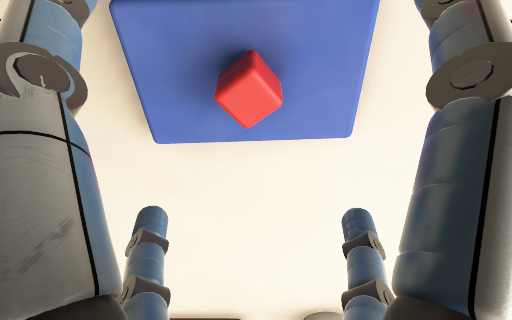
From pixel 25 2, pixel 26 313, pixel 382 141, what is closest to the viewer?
pixel 26 313

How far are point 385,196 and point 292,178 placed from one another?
0.096 meters

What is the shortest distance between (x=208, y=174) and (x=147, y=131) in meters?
0.065

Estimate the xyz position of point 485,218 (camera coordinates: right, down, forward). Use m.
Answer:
(0.034, 0.009, 0.044)

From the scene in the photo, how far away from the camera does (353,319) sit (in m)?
0.110

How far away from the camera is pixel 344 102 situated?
0.198 m

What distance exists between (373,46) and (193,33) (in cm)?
11.4

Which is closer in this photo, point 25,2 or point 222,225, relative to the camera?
point 25,2

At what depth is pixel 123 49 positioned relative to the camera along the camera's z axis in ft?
0.578

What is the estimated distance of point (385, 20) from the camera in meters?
0.181

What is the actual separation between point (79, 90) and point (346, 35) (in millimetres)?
150

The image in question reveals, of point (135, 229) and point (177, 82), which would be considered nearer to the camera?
point (135, 229)

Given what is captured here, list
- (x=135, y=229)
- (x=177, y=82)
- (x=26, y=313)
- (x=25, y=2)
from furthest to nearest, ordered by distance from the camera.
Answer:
(x=177, y=82), (x=135, y=229), (x=25, y=2), (x=26, y=313)

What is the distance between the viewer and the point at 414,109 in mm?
222

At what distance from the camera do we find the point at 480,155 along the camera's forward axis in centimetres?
4.9

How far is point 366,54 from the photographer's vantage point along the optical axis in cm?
17.7

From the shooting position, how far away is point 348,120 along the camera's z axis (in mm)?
207

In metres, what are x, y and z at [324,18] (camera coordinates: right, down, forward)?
(0.038, -0.079, 0.163)

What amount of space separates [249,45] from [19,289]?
161mm

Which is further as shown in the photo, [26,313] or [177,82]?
[177,82]

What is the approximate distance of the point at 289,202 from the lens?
0.960ft

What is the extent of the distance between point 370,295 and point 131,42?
0.180 metres

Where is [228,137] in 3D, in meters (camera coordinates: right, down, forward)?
(-0.020, -0.017, 0.217)
